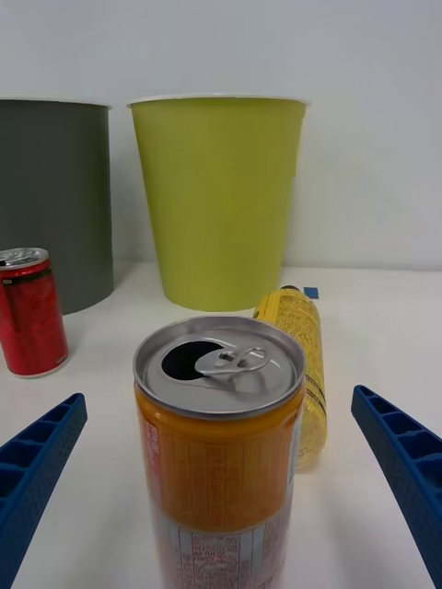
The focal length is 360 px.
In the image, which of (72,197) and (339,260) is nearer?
(72,197)

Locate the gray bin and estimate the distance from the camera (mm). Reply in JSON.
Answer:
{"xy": [55, 198], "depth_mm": 370}

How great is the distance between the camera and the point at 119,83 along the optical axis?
49.0 centimetres

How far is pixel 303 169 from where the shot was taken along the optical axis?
1.698 feet

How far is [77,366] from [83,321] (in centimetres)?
9.3

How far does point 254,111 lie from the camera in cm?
33.2

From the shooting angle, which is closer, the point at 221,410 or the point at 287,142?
the point at 221,410

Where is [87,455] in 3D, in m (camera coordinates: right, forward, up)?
(-0.089, 0.242, -0.108)

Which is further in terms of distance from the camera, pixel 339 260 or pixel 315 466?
pixel 339 260

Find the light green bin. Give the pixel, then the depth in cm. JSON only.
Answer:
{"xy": [218, 198], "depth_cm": 37.1}

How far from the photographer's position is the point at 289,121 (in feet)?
1.173

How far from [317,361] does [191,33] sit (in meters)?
0.448

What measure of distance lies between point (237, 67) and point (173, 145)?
20.3cm

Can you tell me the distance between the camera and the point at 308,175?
0.520 meters

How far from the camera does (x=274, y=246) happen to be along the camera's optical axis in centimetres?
42.9

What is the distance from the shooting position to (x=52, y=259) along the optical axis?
0.392m

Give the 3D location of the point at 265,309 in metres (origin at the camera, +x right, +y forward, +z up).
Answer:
(0.039, 0.306, -0.012)

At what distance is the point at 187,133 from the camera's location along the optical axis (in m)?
0.342

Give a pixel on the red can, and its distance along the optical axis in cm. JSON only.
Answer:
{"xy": [30, 311], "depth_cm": 29.5}

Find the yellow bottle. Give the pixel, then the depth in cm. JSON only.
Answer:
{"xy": [311, 345], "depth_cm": 25.9}

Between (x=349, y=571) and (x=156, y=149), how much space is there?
0.367 meters
